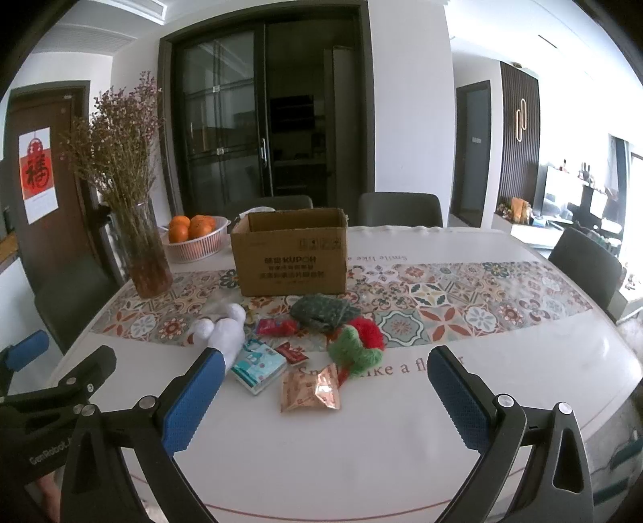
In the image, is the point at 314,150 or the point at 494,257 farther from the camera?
the point at 314,150

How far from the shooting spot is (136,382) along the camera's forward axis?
315 mm

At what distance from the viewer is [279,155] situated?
5.504ft

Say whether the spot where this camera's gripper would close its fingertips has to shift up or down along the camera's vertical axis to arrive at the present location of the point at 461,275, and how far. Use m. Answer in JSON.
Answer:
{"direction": "up", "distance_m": 0.040}

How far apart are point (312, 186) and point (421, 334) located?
1.639 metres

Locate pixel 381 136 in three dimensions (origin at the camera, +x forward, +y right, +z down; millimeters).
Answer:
(1422, 369, -924)

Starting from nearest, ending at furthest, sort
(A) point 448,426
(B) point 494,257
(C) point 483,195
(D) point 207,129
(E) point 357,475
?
(E) point 357,475, (A) point 448,426, (B) point 494,257, (D) point 207,129, (C) point 483,195

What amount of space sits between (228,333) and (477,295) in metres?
0.531

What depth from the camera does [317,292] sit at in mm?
528

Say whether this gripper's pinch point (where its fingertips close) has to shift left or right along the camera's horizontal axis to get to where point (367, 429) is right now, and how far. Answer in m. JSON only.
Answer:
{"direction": "right", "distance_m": 0.054}

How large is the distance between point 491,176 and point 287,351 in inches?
124.48

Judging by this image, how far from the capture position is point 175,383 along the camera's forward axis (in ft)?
0.246

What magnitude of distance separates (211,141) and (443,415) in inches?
78.60

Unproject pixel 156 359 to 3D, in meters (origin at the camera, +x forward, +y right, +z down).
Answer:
(0.366, -0.314, 0.154)

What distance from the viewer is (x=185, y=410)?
69 mm

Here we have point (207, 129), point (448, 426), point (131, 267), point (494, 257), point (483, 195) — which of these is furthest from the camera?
point (483, 195)

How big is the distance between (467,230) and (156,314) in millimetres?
1077

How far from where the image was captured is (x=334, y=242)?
466 millimetres

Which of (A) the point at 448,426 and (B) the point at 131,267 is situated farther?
(B) the point at 131,267

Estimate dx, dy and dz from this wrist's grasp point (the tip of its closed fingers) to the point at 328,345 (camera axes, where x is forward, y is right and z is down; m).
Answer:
(0.260, 0.004, 0.074)

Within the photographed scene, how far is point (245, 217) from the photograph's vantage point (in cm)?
56.2

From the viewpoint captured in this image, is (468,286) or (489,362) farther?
(468,286)

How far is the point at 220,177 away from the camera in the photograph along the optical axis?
65.19 inches

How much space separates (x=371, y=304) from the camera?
19.69 inches

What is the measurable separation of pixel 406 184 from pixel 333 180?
0.559 m

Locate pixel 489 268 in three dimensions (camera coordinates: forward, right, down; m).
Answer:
(0.613, 0.482, -0.026)

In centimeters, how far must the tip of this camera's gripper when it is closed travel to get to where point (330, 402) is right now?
21.0
